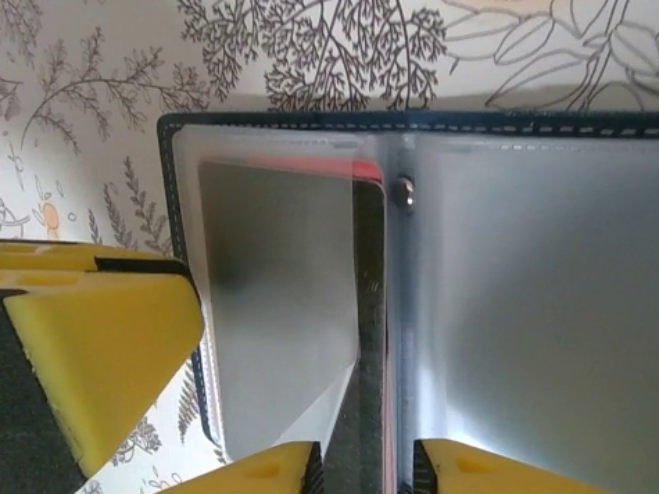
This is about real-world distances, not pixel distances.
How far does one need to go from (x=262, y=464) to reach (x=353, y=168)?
0.181 feet

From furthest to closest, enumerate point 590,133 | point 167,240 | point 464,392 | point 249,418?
point 167,240 > point 249,418 > point 464,392 > point 590,133

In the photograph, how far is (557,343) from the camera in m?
0.091

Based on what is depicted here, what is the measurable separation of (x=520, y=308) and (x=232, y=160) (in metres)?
0.072

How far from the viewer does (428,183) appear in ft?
0.330

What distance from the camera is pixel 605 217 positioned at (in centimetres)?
8.2

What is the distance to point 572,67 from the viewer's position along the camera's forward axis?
3.32 inches

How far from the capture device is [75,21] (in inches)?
7.13

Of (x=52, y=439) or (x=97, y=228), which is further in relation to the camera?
(x=97, y=228)

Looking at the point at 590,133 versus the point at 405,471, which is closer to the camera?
the point at 590,133

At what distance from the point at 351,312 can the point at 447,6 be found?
0.202 feet

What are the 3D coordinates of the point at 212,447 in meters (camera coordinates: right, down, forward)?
(-0.040, 0.069, 0.186)

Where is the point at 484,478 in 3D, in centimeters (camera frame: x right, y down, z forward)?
(2.1, 3.2, 7.2)

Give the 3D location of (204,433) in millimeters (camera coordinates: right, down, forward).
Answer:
(-43, 64, 188)

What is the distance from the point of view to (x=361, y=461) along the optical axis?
0.400 ft

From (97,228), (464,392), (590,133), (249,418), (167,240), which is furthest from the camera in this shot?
(97,228)

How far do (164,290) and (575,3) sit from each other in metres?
0.091

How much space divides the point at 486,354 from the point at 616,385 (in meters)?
0.023

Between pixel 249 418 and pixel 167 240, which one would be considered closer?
pixel 249 418

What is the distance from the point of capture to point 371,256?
0.106 metres

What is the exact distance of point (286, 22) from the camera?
12.2cm

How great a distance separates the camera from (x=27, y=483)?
91 mm

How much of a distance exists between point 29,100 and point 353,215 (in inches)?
6.76
